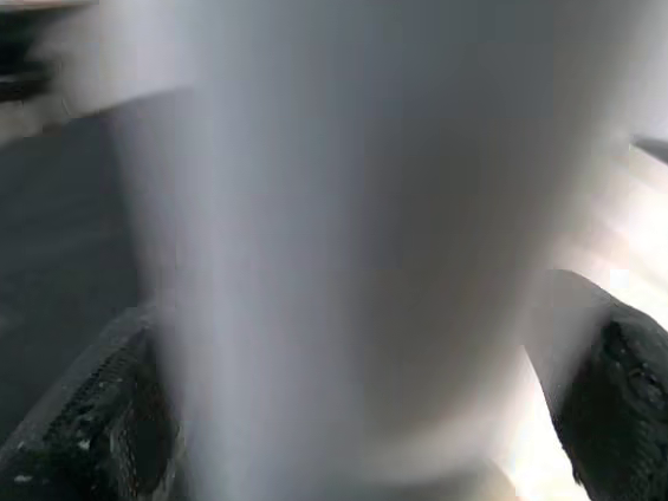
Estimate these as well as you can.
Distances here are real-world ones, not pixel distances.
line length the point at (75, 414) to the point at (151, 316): 1.8 cm.
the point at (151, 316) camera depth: 7.6 cm.
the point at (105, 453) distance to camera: 6.3 cm.
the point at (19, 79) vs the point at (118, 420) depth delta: 72.6 cm.
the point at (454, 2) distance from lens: 6.1 cm.
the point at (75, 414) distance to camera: 6.2 cm.
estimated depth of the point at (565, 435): 7.9 cm.
